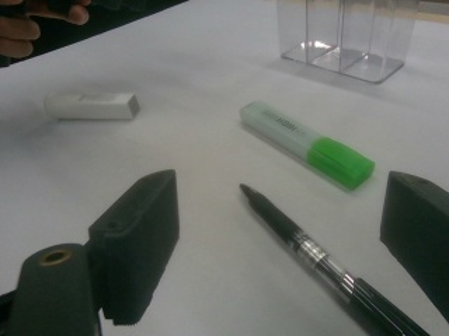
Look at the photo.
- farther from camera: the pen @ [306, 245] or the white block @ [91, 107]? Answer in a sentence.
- In terms of distance to the camera, between the pen @ [306, 245] and the white block @ [91, 107] the larger belongs to the white block.
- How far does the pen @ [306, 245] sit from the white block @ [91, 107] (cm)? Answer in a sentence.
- The actual distance between the white block @ [91, 107] and the pen @ [306, 245] is close to 24.4 cm.
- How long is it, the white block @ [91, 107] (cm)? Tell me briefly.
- The length of the white block @ [91, 107] is about 9.4 cm.
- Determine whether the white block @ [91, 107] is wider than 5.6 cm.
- No
